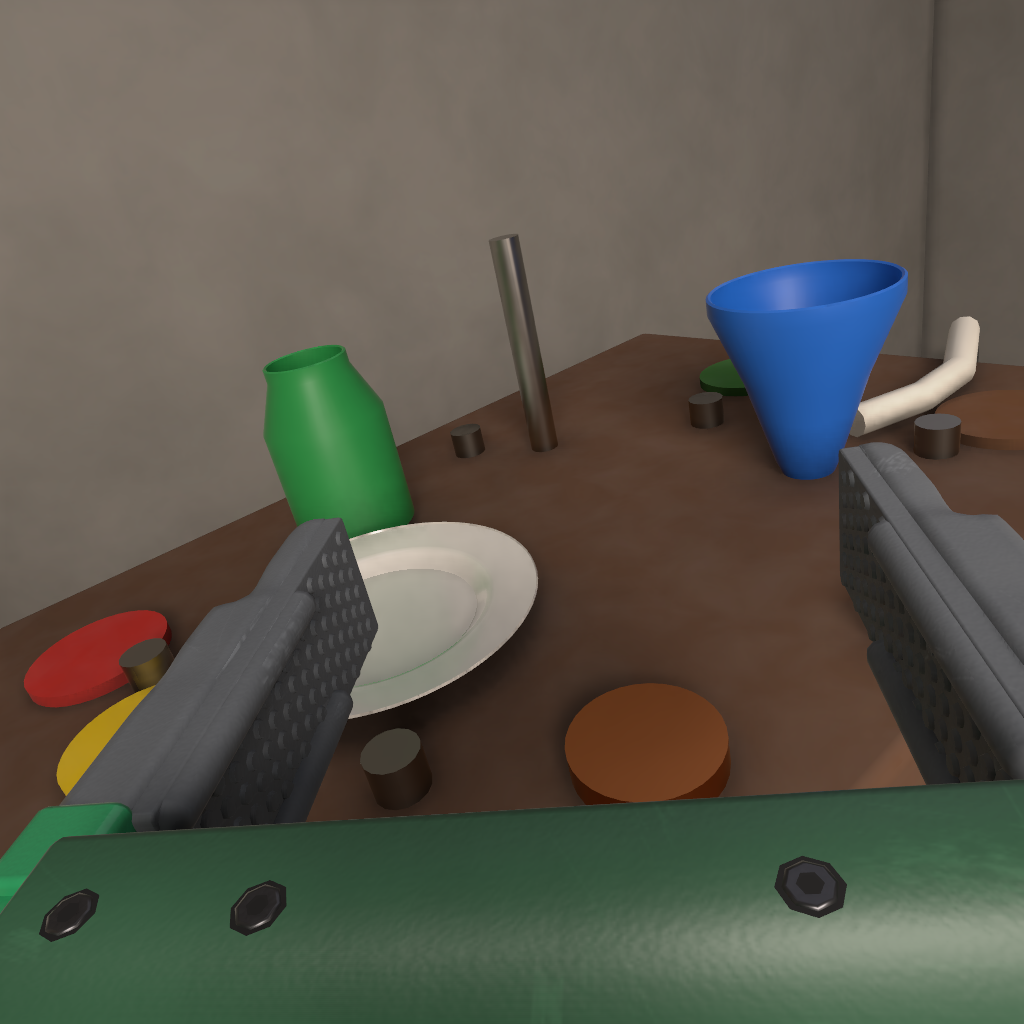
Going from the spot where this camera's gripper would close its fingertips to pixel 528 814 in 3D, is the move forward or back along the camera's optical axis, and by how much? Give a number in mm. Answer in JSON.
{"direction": "back", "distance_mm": 87}

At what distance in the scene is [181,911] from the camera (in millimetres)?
64

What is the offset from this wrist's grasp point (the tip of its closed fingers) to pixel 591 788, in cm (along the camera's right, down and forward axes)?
(1.8, 10.6, 16.0)

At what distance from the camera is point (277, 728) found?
4.68 inches

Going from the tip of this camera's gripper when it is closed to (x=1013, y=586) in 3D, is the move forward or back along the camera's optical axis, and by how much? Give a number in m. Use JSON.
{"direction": "back", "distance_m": 0.059}

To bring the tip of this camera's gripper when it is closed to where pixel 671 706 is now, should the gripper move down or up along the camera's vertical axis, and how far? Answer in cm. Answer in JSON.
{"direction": "down", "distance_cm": 8.1}

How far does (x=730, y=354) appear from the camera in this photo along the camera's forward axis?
501 mm

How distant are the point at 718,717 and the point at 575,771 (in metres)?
0.07

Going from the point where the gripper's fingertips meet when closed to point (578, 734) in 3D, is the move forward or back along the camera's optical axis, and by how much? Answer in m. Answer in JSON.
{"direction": "forward", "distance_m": 0.189}

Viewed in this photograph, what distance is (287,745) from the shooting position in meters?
0.12

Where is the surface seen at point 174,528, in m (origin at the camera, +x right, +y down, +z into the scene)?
(-0.470, 0.023, 1.070)

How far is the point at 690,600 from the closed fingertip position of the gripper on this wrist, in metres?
0.30

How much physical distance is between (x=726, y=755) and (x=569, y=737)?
68 mm

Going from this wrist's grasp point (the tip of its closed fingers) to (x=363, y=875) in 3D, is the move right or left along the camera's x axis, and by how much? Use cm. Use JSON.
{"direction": "left", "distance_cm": 2.7}

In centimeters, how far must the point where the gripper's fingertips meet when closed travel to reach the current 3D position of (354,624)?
4.9

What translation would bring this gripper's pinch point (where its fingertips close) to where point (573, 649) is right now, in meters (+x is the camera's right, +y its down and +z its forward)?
(0.019, 0.068, 0.266)

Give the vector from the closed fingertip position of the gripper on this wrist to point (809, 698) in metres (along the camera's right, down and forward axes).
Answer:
(0.121, 0.079, 0.199)

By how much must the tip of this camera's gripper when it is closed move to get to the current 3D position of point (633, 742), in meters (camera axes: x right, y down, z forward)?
(0.037, 0.093, 0.178)

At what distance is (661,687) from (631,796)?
65 millimetres

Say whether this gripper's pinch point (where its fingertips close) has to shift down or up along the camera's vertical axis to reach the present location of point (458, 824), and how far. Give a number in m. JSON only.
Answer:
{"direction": "down", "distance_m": 0.020}
